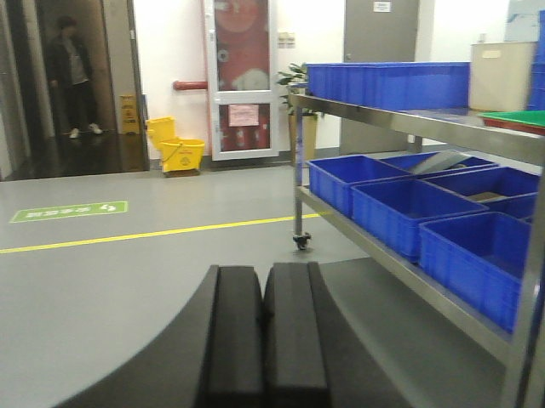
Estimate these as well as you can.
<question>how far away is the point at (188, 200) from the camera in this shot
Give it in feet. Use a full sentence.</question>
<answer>The picture puts the point at (188, 200) at a depth of 10.8 ft.</answer>
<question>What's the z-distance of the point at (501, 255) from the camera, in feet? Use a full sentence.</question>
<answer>The camera is separated from the point at (501, 255) by 4.8 ft.</answer>
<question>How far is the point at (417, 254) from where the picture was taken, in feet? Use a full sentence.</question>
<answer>The point at (417, 254) lies at roughly 4.7 ft from the camera.</answer>
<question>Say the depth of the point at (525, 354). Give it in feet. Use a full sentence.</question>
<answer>In camera coordinates, the point at (525, 354) has a depth of 3.2 ft.</answer>
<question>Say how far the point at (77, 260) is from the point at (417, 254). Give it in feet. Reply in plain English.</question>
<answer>Straight-line distance, the point at (77, 260) to the point at (417, 254): 5.8 ft.</answer>
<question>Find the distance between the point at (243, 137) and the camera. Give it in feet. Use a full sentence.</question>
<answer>Looking through the camera, the point at (243, 137) is about 13.8 ft away.</answer>
